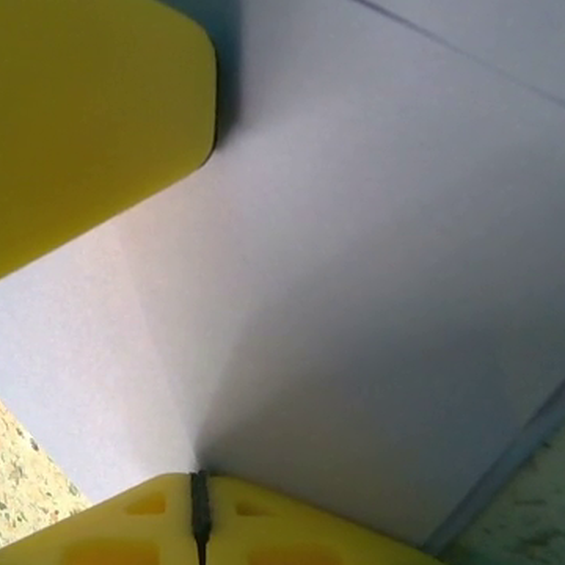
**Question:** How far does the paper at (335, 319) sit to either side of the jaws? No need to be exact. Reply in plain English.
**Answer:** Close to 15 millimeters to the right.

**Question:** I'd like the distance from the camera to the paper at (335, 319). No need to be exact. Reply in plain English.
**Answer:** Roughly 70 millimeters from the viewpoint.

